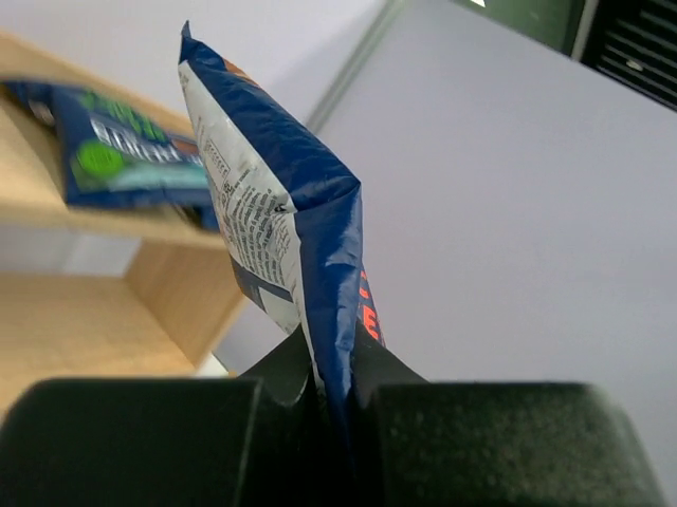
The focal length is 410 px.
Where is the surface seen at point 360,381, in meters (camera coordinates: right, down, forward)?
(0.004, 0.023, 0.077)

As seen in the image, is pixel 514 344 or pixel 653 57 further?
pixel 653 57

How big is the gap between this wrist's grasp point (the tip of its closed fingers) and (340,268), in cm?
5.2

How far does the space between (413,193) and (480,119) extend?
194mm

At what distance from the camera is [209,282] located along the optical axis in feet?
1.823

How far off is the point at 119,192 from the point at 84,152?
0.039 meters

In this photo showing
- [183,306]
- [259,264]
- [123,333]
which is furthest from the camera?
[183,306]

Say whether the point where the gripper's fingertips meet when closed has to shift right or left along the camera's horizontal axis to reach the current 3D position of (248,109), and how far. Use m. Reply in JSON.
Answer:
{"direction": "left", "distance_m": 0.027}

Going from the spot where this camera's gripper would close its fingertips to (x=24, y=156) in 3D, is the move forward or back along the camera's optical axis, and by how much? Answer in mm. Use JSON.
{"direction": "forward", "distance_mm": 152}

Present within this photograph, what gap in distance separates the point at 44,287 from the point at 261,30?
1.711 feet

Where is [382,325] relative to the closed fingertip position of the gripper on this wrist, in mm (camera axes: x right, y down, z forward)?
(92, 127, 731)

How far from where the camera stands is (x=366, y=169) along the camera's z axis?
90.3cm

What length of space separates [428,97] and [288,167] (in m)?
0.820

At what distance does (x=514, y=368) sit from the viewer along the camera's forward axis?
0.773 metres

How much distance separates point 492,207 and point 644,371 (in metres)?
0.380

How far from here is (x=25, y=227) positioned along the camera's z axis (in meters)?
0.614

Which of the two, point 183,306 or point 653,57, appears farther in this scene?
point 653,57

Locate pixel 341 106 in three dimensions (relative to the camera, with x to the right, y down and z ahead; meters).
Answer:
(0.002, -0.344, 0.935)

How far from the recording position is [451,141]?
2.724ft

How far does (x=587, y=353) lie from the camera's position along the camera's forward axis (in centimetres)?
72.6

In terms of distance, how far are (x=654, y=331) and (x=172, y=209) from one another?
0.768 meters

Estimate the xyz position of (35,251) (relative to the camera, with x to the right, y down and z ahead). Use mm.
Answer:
(-486, -9, 651)

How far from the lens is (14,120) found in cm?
33.6

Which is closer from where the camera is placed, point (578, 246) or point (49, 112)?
point (49, 112)

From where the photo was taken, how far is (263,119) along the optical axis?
128 millimetres

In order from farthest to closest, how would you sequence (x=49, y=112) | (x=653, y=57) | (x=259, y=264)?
(x=653, y=57), (x=49, y=112), (x=259, y=264)

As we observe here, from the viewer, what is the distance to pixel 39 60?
1.221 ft
